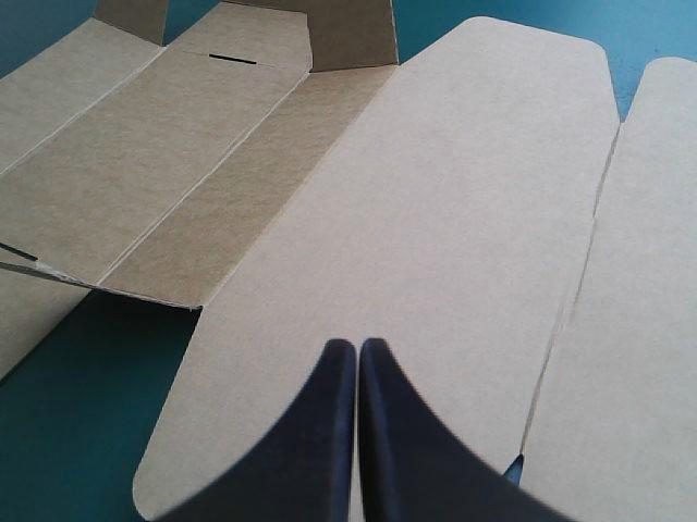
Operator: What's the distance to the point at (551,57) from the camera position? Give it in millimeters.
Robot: 483mm.
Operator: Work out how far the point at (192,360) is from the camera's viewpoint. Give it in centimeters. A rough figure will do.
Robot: 31cm.
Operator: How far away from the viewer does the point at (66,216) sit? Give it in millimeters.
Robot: 404mm.
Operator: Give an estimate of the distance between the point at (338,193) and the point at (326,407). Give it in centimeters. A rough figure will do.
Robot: 30cm.
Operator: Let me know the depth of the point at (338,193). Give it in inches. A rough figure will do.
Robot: 15in.
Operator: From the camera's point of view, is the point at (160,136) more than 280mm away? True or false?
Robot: True.
